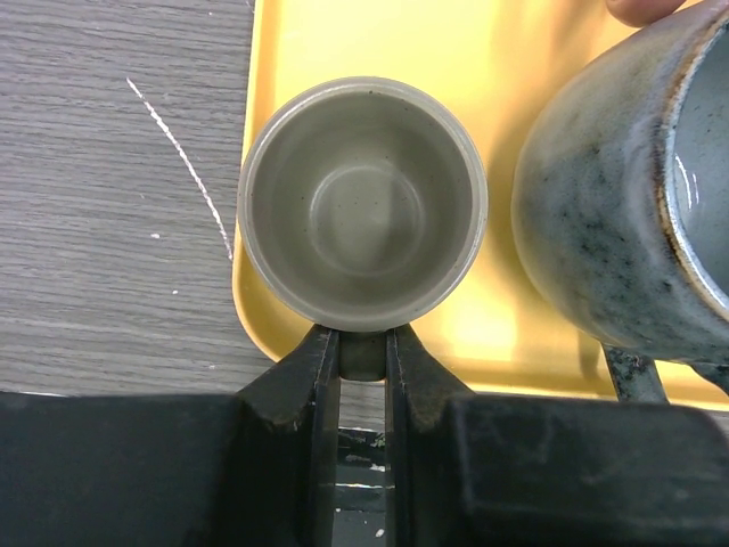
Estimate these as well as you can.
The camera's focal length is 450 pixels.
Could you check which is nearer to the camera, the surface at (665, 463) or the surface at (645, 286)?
Depth-wise, of the surface at (665, 463) and the surface at (645, 286), the nearer is the surface at (665, 463).
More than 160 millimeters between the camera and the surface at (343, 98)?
no
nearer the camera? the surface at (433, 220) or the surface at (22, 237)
Comparing how far the surface at (433, 220) and the surface at (22, 237) are from the camera, the nearer is the surface at (433, 220).
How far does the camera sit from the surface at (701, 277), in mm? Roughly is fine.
The camera sees the surface at (701, 277) at a depth of 85 millimeters.
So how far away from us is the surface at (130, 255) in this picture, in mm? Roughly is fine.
The z-distance from the camera to the surface at (130, 255) is 173 millimeters.
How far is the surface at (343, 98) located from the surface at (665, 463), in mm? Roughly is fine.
The Euclidean distance from the surface at (343, 98) to the surface at (665, 463) measures 101 millimeters.
